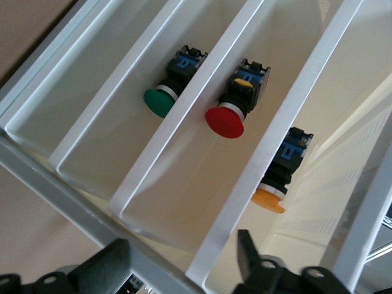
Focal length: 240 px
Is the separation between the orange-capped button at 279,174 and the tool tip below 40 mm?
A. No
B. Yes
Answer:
A.
